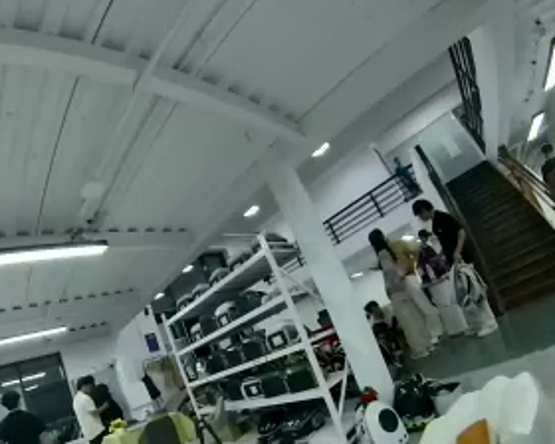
Need to know if the surface at (175,34) is further from the camera than the surface at (10,310). (Y/N) -> N
Depth comparison between the surface at (341,222) and the surface at (44,282): which is farther? Tell me briefly. -> It's the surface at (341,222).
Can you see whether the surface at (76,282) or the surface at (169,62) is farther from the camera? Tell me briefly. -> The farther one is the surface at (76,282).
